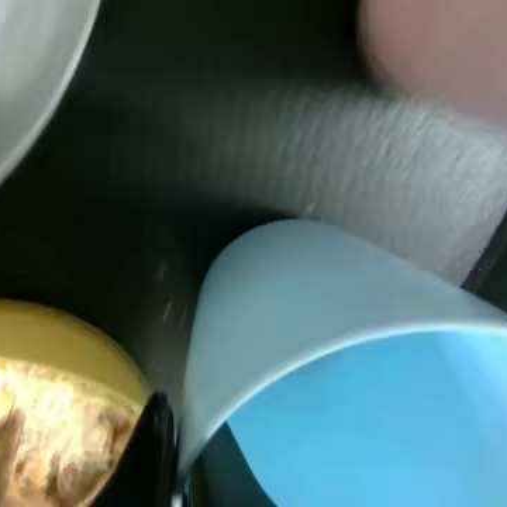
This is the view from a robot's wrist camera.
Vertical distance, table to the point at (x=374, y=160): 0.0 inches
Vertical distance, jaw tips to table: 2.3 inches
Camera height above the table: 5.2 inches
